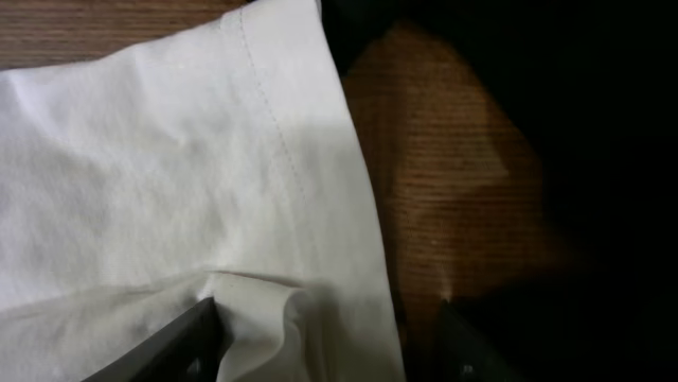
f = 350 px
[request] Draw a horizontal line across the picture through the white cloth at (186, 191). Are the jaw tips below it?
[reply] Yes.
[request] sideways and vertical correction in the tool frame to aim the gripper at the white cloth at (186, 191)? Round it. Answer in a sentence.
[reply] You'd move 4 cm left and 3 cm up.
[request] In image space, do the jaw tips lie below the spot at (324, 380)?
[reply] No.
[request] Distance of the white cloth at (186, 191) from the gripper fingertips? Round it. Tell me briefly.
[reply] My estimate: 5 cm.
